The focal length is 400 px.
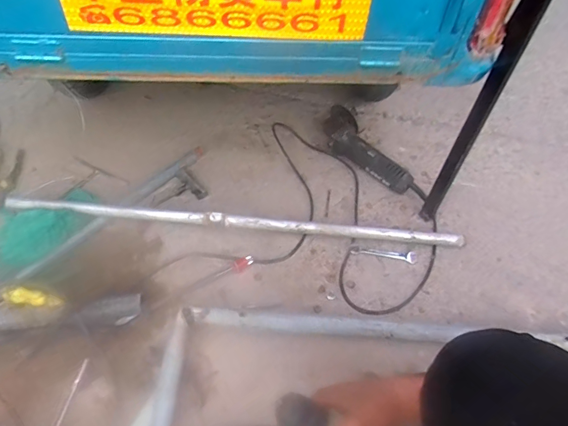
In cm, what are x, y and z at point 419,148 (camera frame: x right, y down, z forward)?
(37.6, -17.8, 110.4)

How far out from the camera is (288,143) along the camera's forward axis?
1.05 m

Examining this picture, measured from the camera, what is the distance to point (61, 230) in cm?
77.5

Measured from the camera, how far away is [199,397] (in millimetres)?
657

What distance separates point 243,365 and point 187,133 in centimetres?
64.1

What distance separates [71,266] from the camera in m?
0.77

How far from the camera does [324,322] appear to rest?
0.69 m

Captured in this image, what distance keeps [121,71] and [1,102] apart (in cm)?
78.2

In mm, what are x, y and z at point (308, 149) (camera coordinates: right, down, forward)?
(66, -167, 1054)

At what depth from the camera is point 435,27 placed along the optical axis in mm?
566

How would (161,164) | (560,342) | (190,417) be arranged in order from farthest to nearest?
1. (161,164)
2. (560,342)
3. (190,417)

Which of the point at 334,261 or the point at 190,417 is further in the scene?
the point at 334,261

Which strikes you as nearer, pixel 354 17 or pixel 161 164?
pixel 354 17

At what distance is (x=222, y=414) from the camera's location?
653mm

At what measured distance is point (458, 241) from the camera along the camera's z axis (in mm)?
872

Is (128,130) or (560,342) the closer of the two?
(560,342)

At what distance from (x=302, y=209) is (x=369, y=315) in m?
0.29

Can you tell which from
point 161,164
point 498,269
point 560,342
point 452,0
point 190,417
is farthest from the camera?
point 161,164

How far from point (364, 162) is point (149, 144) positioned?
1.832 ft

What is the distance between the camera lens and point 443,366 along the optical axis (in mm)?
357

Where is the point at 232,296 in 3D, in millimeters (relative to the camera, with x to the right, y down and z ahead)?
(-101, 164, 779)

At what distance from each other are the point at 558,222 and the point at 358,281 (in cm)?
55.3

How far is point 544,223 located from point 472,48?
57.7 cm
